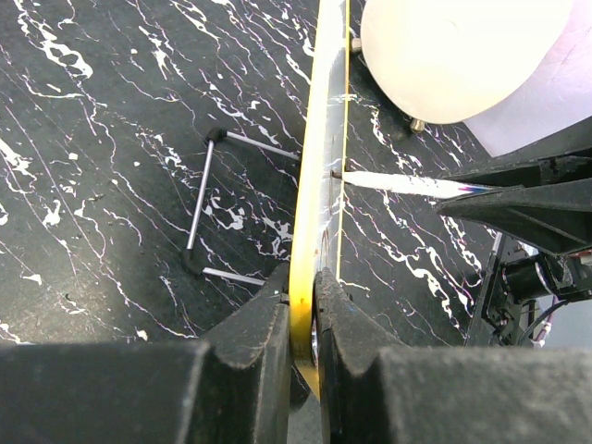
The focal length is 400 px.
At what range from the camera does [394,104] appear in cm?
62.4

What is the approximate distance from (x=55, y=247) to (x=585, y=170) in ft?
1.118

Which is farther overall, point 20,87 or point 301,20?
point 301,20

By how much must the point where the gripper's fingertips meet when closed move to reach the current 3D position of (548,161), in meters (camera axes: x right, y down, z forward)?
(0.127, -0.050, 0.050)

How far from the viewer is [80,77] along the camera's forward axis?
0.354m

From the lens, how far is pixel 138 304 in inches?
12.16

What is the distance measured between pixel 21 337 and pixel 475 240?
1.900 feet

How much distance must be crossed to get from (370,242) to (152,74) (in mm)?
297

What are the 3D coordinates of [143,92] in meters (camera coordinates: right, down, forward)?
(-0.143, -0.122, 0.382)

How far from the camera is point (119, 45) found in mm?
388

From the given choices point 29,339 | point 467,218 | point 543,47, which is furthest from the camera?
point 543,47

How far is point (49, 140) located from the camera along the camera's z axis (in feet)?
1.047

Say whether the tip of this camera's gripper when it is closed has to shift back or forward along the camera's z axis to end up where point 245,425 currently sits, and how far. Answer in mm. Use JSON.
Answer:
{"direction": "back", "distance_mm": 93}

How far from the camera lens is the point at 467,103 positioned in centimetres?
53.2

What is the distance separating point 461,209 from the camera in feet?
0.724

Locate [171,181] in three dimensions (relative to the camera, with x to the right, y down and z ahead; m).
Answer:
(-0.111, -0.036, 0.363)

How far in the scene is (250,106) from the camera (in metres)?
0.452

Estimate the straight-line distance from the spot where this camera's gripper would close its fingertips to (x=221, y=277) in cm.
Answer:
21.9

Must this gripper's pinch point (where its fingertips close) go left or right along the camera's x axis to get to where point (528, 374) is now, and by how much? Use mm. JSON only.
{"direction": "right", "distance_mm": 17}

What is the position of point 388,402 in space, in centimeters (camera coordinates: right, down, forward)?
(0.8, 1.5, 3.2)

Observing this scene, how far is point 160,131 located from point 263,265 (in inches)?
6.21

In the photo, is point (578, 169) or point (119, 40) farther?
point (119, 40)

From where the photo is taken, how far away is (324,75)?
14.2 cm

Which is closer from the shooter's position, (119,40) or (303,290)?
(303,290)

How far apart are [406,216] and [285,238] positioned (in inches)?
8.03

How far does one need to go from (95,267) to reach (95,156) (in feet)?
0.312

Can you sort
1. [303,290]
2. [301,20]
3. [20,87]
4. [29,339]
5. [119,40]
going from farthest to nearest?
[301,20]
[119,40]
[20,87]
[29,339]
[303,290]
